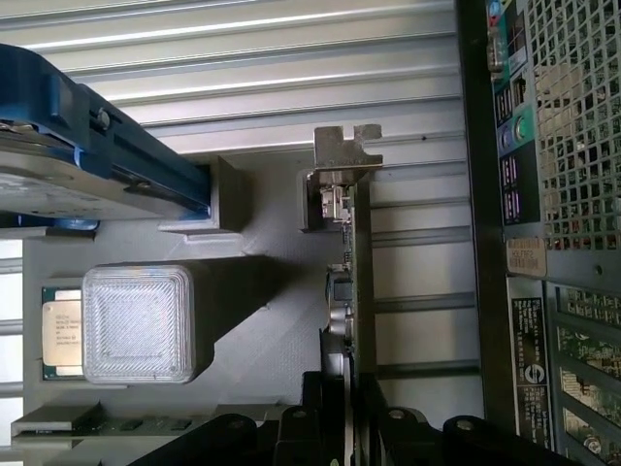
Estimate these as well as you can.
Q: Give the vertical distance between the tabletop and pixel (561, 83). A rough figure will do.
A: 3 inches
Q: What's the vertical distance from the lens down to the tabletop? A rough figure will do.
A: 9 inches
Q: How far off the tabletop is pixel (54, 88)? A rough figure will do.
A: 6 inches
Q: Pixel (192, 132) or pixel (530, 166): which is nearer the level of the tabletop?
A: Pixel (192, 132)
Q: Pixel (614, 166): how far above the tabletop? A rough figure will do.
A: 4 inches
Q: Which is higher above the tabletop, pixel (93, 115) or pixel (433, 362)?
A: Pixel (93, 115)
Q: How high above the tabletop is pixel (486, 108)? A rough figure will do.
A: 1 inch
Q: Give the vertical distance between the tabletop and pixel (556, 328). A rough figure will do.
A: 1 inch
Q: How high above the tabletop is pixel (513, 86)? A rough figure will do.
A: 2 inches
